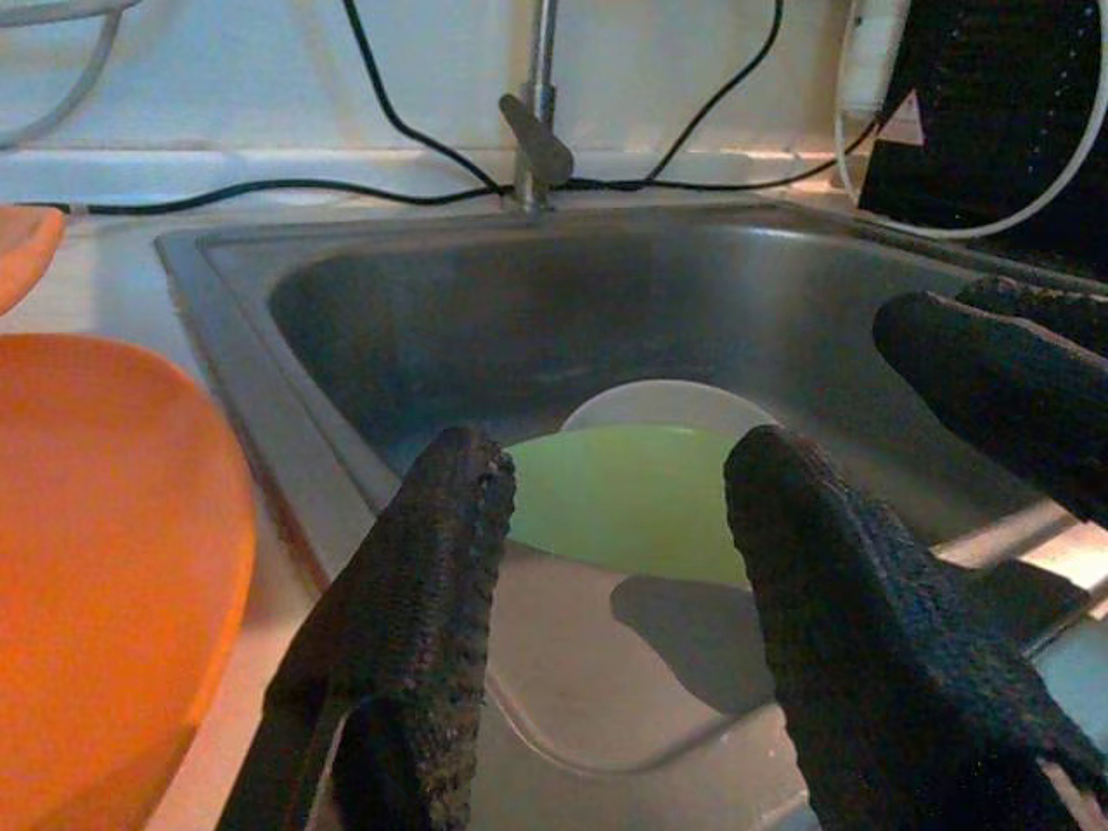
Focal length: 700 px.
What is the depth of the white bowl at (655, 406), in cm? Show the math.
Physical size ≈ 12.4 cm
Endpoints: (585, 403), (767, 412)
Apparent size = √((767 - 585)² + (412 - 403)²) = 182 px
Depth = focal length · physical size / apparent size = 700 · 12.4 / 182 = 47.7 cm
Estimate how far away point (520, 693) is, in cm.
13.2
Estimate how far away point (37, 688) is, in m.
0.12
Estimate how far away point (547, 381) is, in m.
0.55
